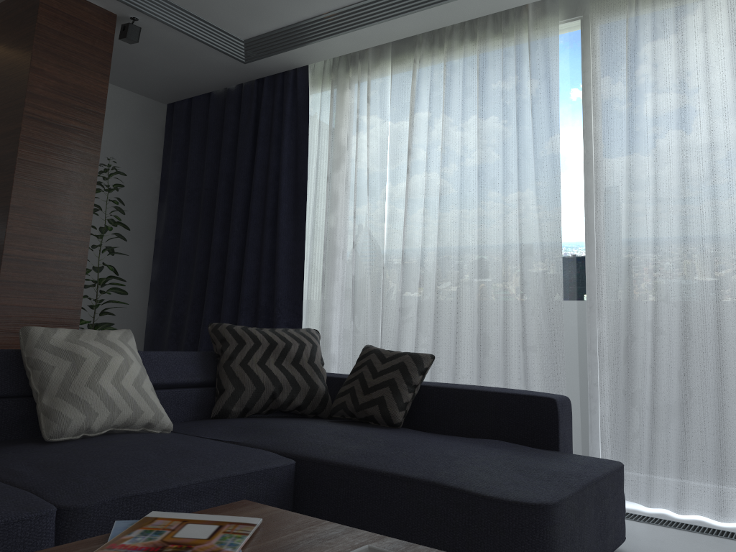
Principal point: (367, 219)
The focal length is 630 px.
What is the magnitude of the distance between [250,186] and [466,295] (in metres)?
1.91

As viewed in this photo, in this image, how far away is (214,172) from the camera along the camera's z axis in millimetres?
4889

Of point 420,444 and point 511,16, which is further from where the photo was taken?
point 511,16

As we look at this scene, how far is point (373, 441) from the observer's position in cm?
232

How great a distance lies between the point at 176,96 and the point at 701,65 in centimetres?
380

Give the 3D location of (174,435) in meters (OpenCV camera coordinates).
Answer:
(-0.72, 0.80, 2.36)

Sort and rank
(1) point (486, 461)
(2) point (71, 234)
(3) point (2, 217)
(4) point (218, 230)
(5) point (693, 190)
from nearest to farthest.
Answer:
(1) point (486, 461)
(5) point (693, 190)
(3) point (2, 217)
(2) point (71, 234)
(4) point (218, 230)

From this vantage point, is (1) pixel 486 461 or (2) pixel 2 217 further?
(2) pixel 2 217

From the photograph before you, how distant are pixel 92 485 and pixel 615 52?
9.78ft

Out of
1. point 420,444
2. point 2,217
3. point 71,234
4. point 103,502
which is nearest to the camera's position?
point 103,502

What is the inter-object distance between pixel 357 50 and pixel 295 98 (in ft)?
2.09

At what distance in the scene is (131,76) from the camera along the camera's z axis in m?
4.77

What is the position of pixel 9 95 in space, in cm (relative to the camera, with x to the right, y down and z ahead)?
(-195, -67, 346)

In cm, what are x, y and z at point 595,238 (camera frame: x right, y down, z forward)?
(112, 10, 313)

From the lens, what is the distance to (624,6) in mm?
3273

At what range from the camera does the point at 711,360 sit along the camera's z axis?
277 centimetres

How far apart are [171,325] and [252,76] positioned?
77.5 inches

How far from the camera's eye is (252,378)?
2918mm

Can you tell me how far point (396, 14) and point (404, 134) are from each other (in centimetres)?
73

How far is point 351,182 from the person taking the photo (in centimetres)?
418

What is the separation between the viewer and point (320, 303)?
4190mm

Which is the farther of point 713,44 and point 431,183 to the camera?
point 431,183

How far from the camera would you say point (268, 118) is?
4636 millimetres
